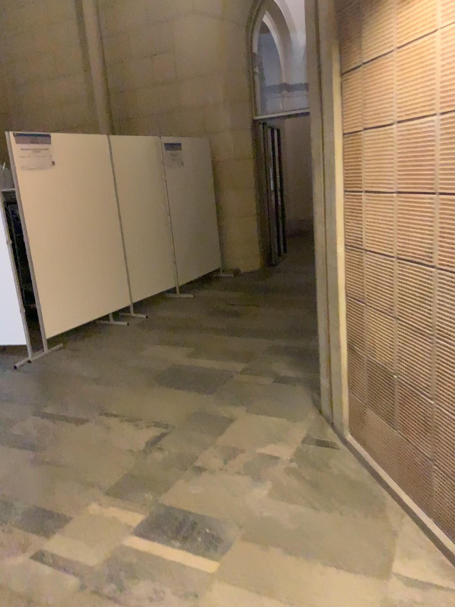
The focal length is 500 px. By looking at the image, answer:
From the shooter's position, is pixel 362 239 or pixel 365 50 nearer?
pixel 365 50

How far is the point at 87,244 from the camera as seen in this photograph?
4.99 metres

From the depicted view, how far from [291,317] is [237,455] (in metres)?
2.46

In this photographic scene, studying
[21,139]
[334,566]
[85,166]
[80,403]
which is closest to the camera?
[334,566]

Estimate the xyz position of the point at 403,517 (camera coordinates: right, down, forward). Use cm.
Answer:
(73, 91, 209)

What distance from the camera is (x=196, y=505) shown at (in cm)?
230

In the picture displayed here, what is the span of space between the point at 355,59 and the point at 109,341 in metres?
3.44

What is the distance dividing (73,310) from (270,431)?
2.65m

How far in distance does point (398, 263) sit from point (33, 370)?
10.9 ft

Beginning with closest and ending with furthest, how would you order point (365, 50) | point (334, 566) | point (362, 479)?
point (334, 566) → point (365, 50) → point (362, 479)

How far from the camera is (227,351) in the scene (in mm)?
4254

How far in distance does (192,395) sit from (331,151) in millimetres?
1865

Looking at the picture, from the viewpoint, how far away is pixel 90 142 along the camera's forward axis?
4984mm

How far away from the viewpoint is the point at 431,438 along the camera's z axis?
75.2 inches

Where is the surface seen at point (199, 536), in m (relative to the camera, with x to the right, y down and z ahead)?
(-0.11, 1.00, 2.10)

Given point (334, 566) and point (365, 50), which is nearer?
point (334, 566)

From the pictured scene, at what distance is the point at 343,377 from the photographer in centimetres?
264

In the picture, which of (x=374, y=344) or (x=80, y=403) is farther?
(x=80, y=403)

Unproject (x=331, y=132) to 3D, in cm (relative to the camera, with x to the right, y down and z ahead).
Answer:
(50, -78, 241)

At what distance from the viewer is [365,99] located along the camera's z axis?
206 cm

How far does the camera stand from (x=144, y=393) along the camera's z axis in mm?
3549

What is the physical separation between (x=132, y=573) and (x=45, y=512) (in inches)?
25.3

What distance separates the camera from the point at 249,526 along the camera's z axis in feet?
7.00
